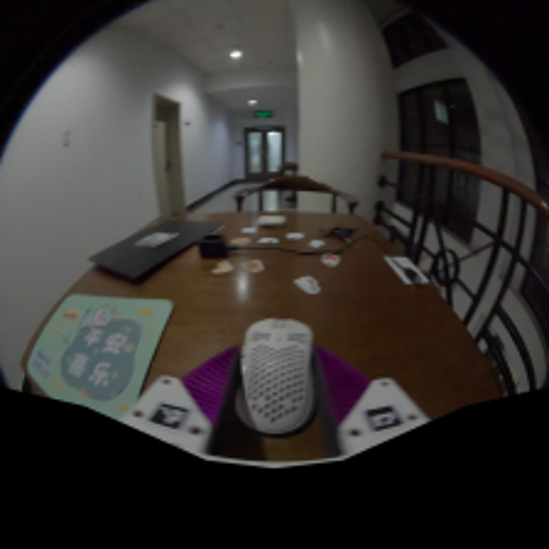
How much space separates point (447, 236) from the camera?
10.056 feet

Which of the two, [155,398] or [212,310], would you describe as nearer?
[155,398]

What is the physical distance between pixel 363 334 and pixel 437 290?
0.643 feet

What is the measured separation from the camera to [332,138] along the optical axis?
1219mm

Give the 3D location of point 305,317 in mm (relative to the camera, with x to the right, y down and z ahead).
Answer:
(36, 51, 249)

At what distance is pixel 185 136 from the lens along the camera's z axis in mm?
2856

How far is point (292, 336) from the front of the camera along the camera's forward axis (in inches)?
5.34

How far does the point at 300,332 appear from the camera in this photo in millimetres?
140

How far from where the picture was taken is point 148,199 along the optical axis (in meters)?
2.21

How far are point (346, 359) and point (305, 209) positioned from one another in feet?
5.45

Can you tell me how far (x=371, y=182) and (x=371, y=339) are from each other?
1373mm

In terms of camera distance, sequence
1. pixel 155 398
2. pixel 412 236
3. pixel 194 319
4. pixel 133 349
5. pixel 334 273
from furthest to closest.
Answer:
1. pixel 412 236
2. pixel 334 273
3. pixel 194 319
4. pixel 133 349
5. pixel 155 398

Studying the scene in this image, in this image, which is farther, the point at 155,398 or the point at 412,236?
the point at 412,236

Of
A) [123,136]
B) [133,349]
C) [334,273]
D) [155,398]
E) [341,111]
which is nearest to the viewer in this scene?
[155,398]

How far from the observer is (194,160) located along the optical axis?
345.1 cm

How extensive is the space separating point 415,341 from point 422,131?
598.3 centimetres

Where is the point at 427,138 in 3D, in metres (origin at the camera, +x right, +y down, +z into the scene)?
(3.716, -3.291, 3.309)

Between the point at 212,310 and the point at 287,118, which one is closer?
the point at 212,310

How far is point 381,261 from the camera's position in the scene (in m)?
0.38

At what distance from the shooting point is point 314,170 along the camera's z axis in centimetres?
144.1

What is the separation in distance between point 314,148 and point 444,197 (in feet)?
12.12

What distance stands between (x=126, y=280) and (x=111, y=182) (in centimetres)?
198.6

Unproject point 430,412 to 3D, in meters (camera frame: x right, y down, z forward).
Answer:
(0.142, 0.128, 0.120)
